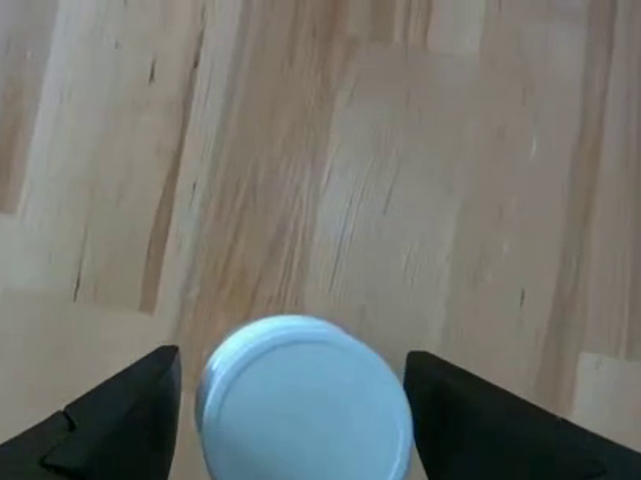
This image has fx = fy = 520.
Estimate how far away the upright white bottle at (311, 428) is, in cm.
8.7
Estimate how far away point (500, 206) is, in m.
0.161
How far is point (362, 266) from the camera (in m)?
0.158
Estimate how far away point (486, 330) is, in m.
0.158
